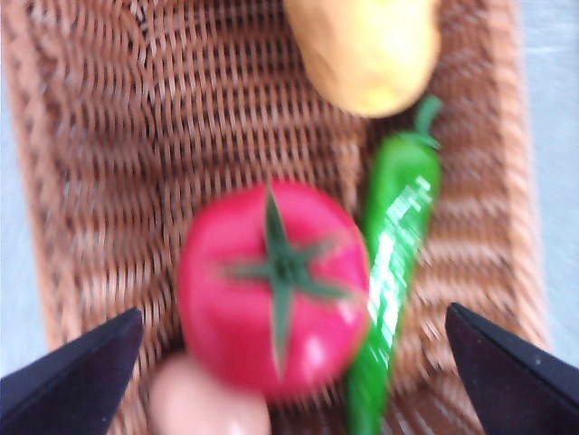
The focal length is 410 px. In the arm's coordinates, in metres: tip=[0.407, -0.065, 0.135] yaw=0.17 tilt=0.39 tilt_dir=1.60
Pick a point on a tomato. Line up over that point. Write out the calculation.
Tomato: pixel (271, 286)
Going straight down, the gripper lands at: (295, 304)
Offset right in the image ≈ -0.008 m
Offset up in the image ≈ 0.006 m
Image right, in the arm's axes = (cos(yaw), sin(yaw)) = (cos(0.17), sin(0.17)) = (0.986, 0.169)
Image up, in the arm's axes = (-sin(yaw), cos(yaw)) = (-0.169, 0.986)
Move = offset right × image right + offset up × image up = -0.008 × (0.986, 0.169) + 0.006 × (-0.169, 0.986) = (-0.009, 0.005) m
New position = tip + move = (0.407, -0.065) + (-0.009, 0.005) = (0.398, -0.060) m
Distance to move = √((-0.009)² + 0.005²) = 0.010 m
Lined up before the move (within 0.02 m)? 0.010 < 0.02, so yes
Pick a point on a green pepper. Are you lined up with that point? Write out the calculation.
Green pepper: pixel (393, 263)
Going straight down, the gripper lands at: (295, 304)
Offset right in the image ≈ 0.050 m
Offset up in the image ≈ 0.011 m
Image right, in the arm's axes = (cos(yaw), sin(yaw)) = (cos(0.17), sin(0.17)) = (0.986, 0.169)
Image up, in the arm's axes = (-sin(yaw), cos(yaw)) = (-0.169, 0.986)
Move = offset right × image right + offset up × image up = 0.050 × (0.986, 0.169) + 0.011 × (-0.169, 0.986) = (0.047, 0.019) m
New position = tip + move = (0.407, -0.065) + (0.047, 0.019) = (0.454, -0.046) m
Distance to move = √(0.047² + 0.019²) = 0.051 m
Lined up (within 0.02 m)? 0.051 ≥ 0.02, so no
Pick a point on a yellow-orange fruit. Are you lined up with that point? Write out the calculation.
Yellow-orange fruit: pixel (366, 49)
Going straight down, the gripper lands at: (295, 304)
Offset right in the image ≈ 0.030 m
Offset up in the image ≈ 0.099 m
Image right, in the arm's axes = (cos(yaw), sin(yaw)) = (cos(0.17), sin(0.17)) = (0.986, 0.169)
Image up, in the arm's axes = (-sin(yaw), cos(yaw)) = (-0.169, 0.986)
Move = offset right × image right + offset up × image up = 0.030 × (0.986, 0.169) + 0.099 × (-0.169, 0.986) = (0.013, 0.103) m
New position = tip + move = (0.407, -0.065) + (0.013, 0.103) = (0.420, 0.038) m
Distance to move = √(0.013² + 0.103²) = 0.104 m
Lined up (within 0.02 m)? 0.104 ≥ 0.02, so no
